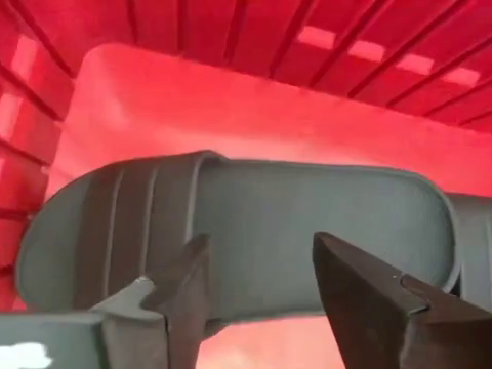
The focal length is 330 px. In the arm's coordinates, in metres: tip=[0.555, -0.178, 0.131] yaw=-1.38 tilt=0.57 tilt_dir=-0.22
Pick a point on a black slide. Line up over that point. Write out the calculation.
Black slide: at (312, 220)
Going straight down, the gripper lands at: (223, 241)
Error right in the image ~ 0.047 m
Error up in the image ~ 0.010 m
Image right, in the arm's axes = (cos(yaw), sin(yaw)) = (cos(-1.38), sin(-1.38)) = (0.190, -0.982)
Image up, in the arm's axes = (-sin(yaw), cos(yaw)) = (0.982, 0.190)
Move = error right * image right + error up * image up = 0.047 * (0.190, -0.982) + 0.010 * (0.982, 0.190) = (0.019, -0.044) m
Target = tip + move = (0.555, -0.178) + (0.019, -0.044) = (0.574, -0.222) m
Distance to move = sqrt(0.019**2 + (-0.044)**2) = 0.048 m
Lined up to begin with (within 0.02 m)? 0.048 >= 0.02, so no
